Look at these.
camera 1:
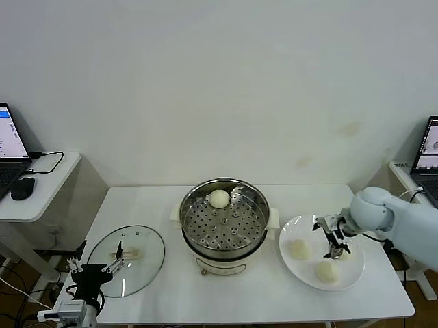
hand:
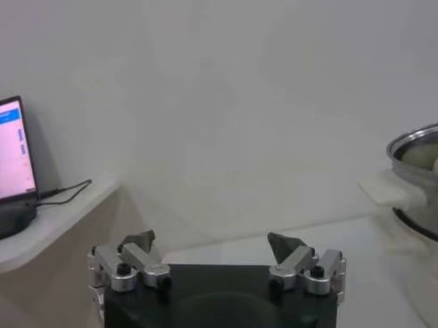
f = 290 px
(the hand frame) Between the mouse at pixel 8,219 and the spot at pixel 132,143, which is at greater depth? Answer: spot at pixel 132,143
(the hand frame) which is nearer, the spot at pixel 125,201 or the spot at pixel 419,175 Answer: spot at pixel 419,175
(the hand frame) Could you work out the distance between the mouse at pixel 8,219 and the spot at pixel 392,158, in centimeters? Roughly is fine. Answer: 58
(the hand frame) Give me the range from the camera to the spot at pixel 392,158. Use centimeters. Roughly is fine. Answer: 37
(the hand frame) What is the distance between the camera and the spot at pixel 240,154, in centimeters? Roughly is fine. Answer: 66
